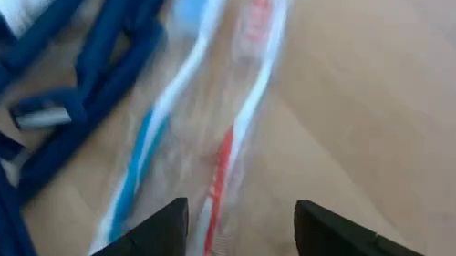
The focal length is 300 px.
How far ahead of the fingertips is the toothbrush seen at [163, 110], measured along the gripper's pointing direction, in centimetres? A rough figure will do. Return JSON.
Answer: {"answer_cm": 3}
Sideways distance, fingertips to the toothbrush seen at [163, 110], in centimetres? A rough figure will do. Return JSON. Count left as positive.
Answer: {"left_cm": 3}
